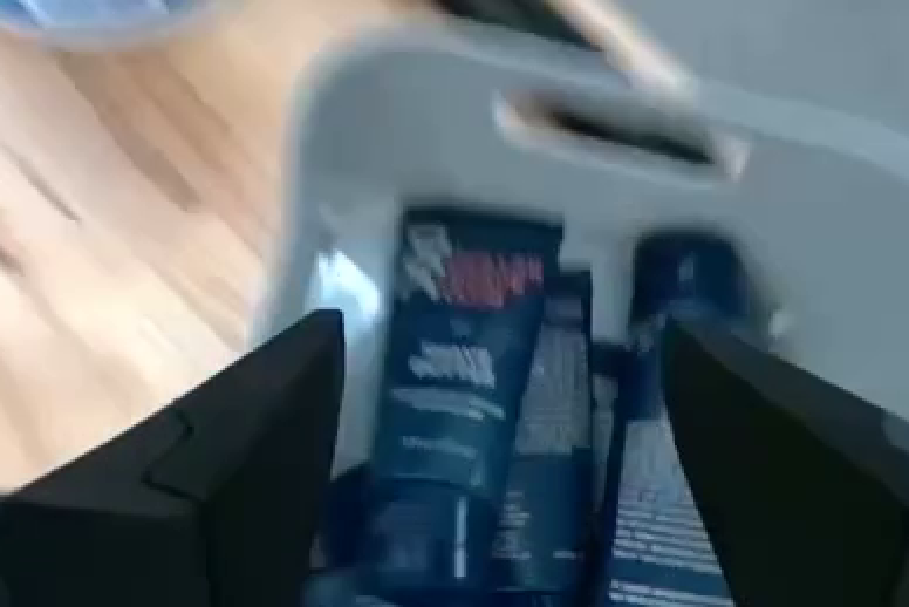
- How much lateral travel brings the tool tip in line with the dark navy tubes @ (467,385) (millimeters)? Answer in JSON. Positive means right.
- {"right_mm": -3}
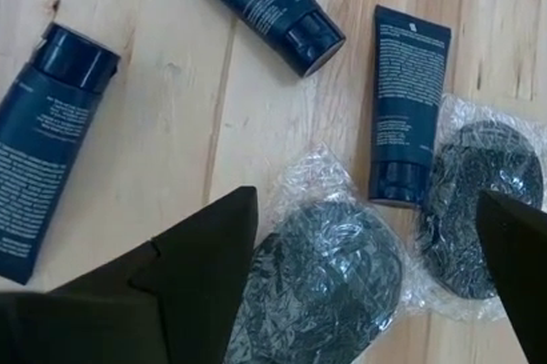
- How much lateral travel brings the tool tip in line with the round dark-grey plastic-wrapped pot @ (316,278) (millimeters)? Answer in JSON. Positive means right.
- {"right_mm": -16}
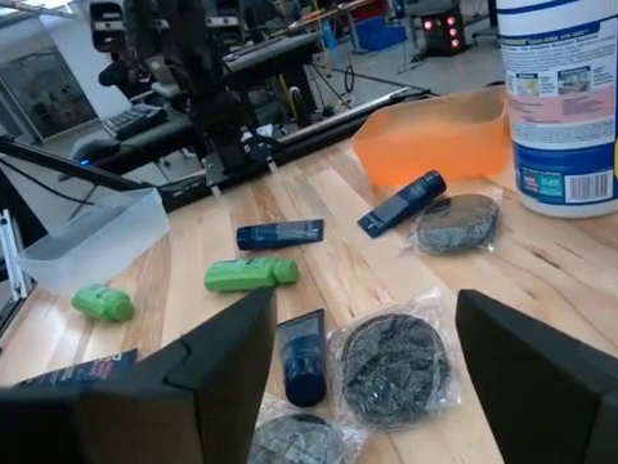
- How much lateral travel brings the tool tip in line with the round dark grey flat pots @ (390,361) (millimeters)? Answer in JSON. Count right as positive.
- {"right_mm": 33}
